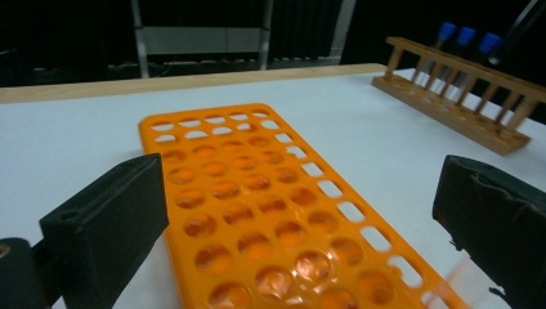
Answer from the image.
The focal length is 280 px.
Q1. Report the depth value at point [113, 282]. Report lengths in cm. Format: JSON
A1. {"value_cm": 6.3}

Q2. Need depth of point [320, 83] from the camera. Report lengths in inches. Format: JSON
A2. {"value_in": 19.4}

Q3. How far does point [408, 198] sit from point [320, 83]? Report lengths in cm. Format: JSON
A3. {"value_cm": 28.3}

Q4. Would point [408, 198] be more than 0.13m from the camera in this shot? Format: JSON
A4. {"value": true}

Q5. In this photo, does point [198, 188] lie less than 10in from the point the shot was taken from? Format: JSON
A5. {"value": true}

